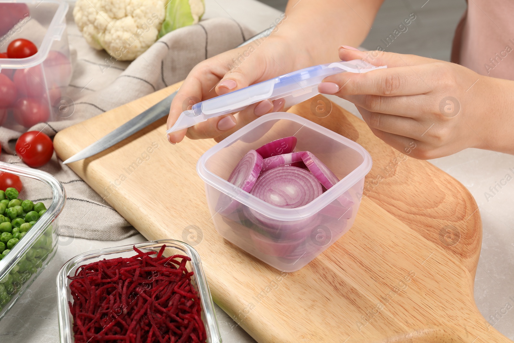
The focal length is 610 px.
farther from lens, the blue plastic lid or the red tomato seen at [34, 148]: the red tomato
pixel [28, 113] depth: 487 millimeters
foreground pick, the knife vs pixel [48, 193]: pixel [48, 193]
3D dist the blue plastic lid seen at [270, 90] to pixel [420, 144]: 111 millimeters
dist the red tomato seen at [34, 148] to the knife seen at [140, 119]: 81 millimeters
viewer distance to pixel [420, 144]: 396 millimeters
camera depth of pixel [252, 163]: 373 millimeters
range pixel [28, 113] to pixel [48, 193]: 116 millimeters
